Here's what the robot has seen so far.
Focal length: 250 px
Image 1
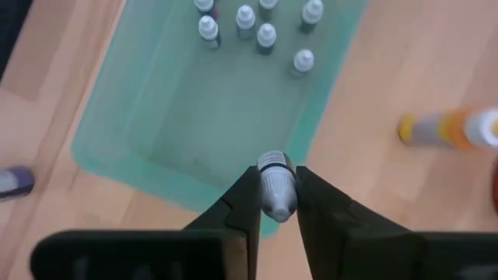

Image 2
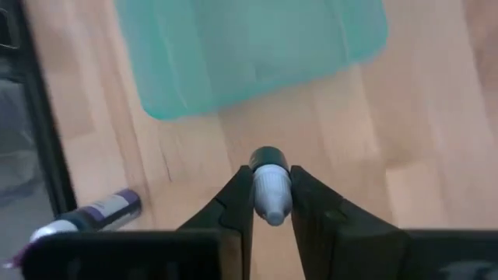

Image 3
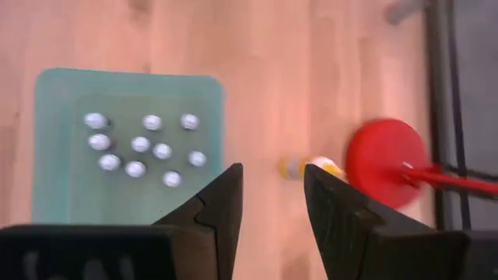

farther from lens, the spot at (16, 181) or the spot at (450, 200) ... The spot at (450, 200).
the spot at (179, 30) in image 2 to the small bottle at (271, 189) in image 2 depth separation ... 16.2 cm.
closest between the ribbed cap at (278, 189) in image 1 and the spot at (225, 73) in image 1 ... The ribbed cap at (278, 189) in image 1.
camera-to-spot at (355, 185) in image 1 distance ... 27.3 cm.
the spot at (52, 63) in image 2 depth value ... 27.9 cm.
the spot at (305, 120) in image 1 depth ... 27.1 cm.
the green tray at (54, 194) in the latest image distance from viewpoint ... 29.6 cm.
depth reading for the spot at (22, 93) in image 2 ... 28.1 cm.
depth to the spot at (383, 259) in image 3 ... 5.2 cm.
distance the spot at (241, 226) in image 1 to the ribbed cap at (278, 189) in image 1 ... 3.8 cm.
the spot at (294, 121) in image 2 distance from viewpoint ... 24.4 cm.
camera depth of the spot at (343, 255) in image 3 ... 7.1 cm.
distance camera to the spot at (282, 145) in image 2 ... 24.6 cm.
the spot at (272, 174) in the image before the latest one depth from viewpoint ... 9.8 cm.
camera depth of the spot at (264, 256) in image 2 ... 25.5 cm.
